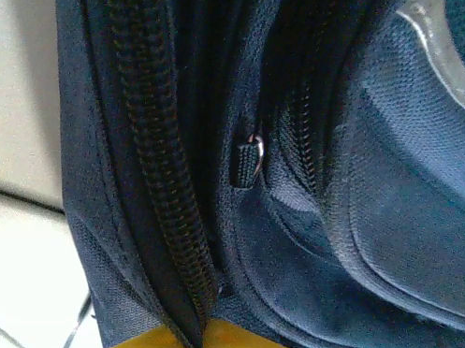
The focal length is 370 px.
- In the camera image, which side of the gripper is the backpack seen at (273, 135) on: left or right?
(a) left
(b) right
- b
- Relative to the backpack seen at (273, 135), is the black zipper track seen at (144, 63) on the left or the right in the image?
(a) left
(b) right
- a
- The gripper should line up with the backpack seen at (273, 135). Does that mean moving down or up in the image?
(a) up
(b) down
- a
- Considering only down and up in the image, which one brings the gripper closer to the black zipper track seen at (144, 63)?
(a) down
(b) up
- b
